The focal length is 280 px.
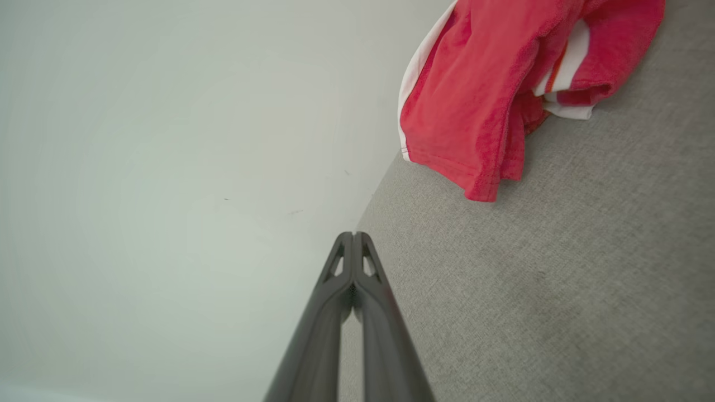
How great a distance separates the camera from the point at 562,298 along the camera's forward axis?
13.3 cm

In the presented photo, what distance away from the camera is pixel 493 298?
16.6 centimetres

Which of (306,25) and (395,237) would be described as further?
(306,25)

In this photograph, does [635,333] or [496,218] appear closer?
[635,333]

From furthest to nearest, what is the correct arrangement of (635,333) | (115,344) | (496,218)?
(115,344) → (496,218) → (635,333)

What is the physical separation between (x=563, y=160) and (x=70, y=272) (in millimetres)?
881

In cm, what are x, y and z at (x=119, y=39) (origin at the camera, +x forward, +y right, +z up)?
(41.5, -37.6, 26.2)

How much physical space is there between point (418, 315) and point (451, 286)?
4.0cm

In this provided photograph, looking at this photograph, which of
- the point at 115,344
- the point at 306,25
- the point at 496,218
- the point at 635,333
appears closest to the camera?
the point at 635,333

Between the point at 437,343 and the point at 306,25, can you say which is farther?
the point at 306,25

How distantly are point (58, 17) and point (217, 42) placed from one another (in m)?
0.234

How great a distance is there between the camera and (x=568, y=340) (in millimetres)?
124

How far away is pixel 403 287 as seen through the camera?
25.2 centimetres

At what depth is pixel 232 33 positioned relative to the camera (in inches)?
17.61

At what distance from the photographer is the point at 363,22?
18.79 inches

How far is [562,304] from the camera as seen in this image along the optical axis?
13.2 cm

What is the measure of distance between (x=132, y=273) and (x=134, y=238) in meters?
0.103

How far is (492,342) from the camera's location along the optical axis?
15.6 centimetres

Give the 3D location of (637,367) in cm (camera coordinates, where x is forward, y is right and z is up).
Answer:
(10.1, 11.2, -6.5)

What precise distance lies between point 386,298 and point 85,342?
0.978 meters

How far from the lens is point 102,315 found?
64.9 centimetres

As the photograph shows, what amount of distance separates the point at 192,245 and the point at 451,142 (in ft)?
1.976

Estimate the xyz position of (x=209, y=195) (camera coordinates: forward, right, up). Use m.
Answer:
(0.568, -0.304, 0.016)
